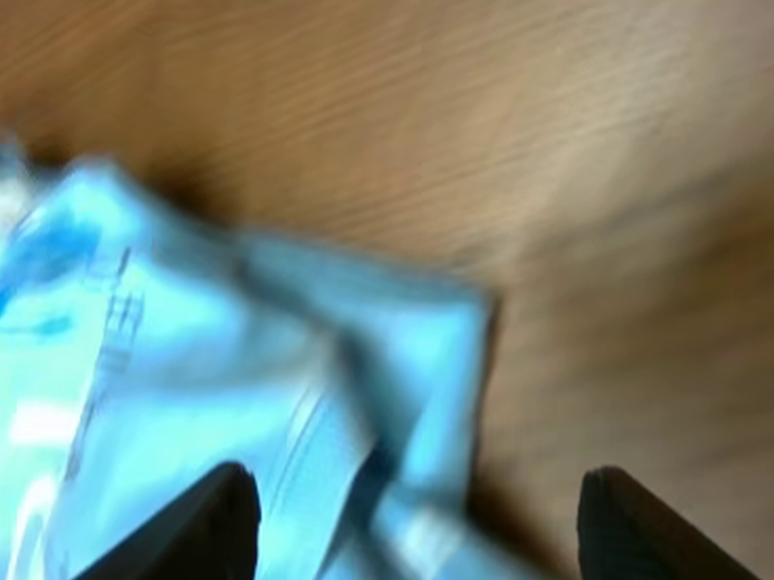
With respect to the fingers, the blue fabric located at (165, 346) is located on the left.
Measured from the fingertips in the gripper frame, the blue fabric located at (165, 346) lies 68 mm left, 29 mm down and 85 mm forward.
